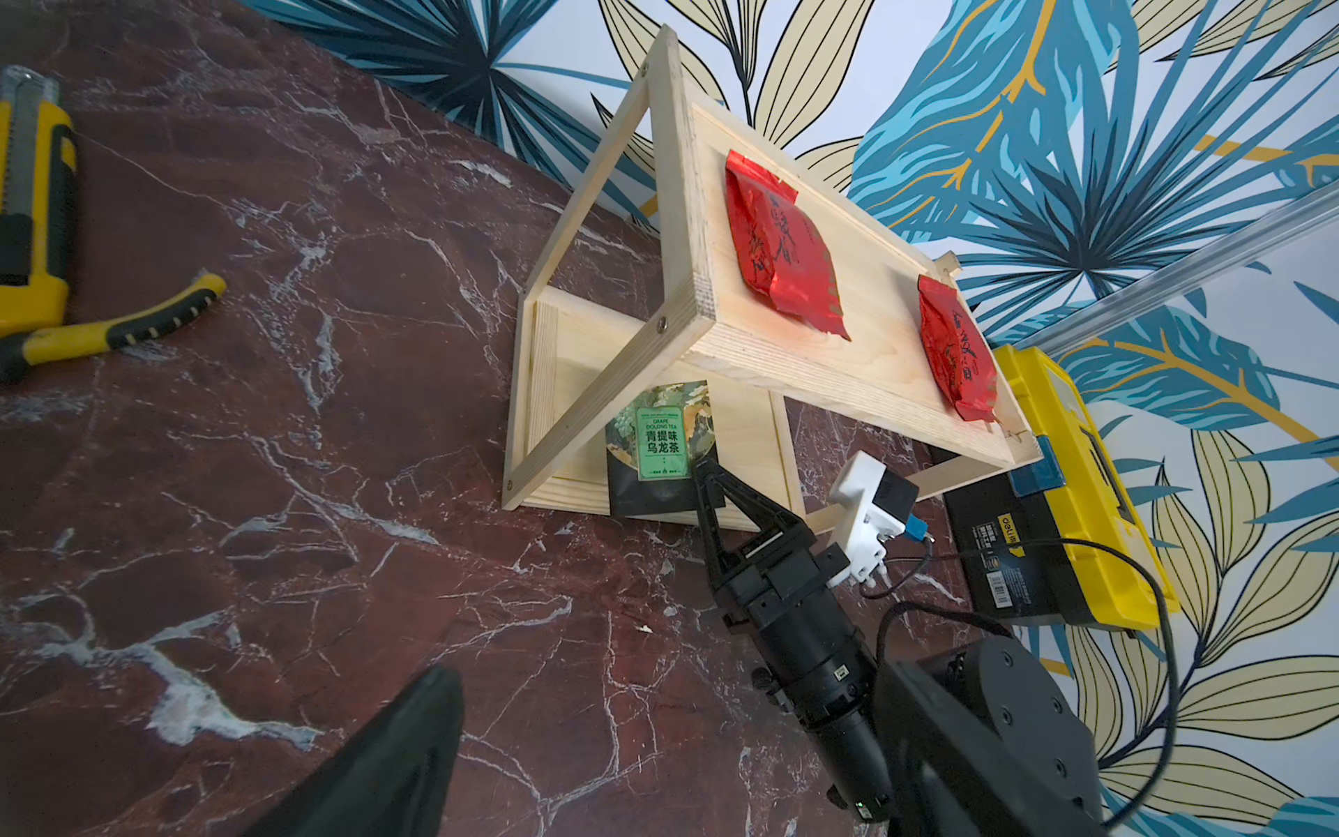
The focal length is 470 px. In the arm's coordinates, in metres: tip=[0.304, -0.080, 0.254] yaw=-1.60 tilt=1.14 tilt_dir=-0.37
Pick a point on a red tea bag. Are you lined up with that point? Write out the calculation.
Red tea bag: at (783, 254)
Going straight down, the gripper lands at: (411, 711)
Gap right in the image ≈ 0.069 m
Gap up in the image ≈ 0.172 m
Image right, in the arm's axes = (cos(yaw), sin(yaw)) = (cos(-1.60), sin(-1.60)) = (-0.029, -1.000)
Image up, in the arm's axes = (-sin(yaw), cos(yaw)) = (1.000, -0.029)
Move = gap right × image right + gap up × image up = 0.069 × (-0.029, -1.000) + 0.172 × (1.000, -0.029) = (0.170, -0.074) m
Target = tip + move = (0.304, -0.080) + (0.170, -0.074) = (0.474, -0.154) m
Length of the move = √(0.170² + (-0.074)²) = 0.185 m
Lined up (within 0.02 m)? 0.185 ≥ 0.02, so no
